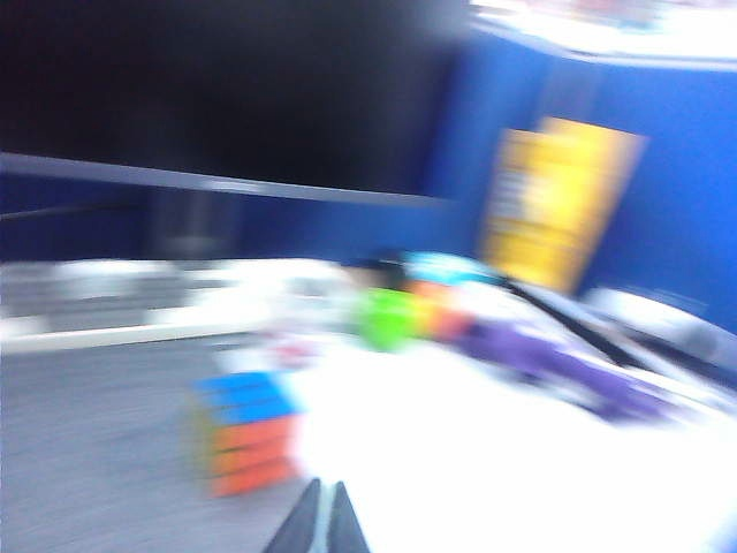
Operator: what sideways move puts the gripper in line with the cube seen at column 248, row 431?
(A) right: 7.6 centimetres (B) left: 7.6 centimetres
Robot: (B)
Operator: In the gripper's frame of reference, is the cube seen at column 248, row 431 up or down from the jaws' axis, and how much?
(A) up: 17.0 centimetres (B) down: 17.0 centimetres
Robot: (B)
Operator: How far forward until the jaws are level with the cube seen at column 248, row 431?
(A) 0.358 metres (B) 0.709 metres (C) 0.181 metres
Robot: (C)
